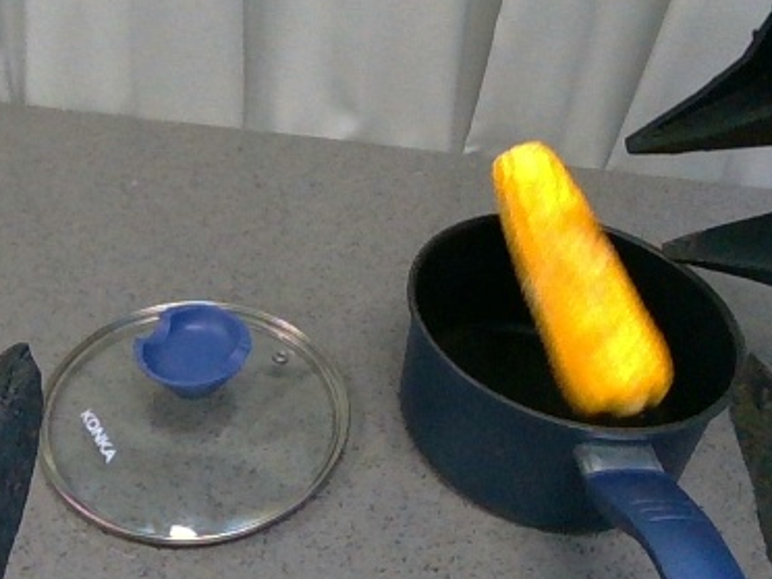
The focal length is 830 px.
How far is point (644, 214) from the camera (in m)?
0.664
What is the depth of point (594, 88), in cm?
68.9
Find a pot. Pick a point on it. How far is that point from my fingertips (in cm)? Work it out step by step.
Where the fingertips would meet: pixel (388, 375), depth ≈ 10.2 cm
Pot: pixel (492, 424), depth ≈ 38.0 cm
Ahead = object depth − fingertip depth = 38.0 − 10.2 = 27.8 cm
Right of the fingertips ≈ 7.6 cm
Down from the fingertips ≈ 7.3 cm
Total distance = √(ahead² + right² + down²) = √(27.8² + 7.6² + 7.3²) = 29.7 cm
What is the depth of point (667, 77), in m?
0.658
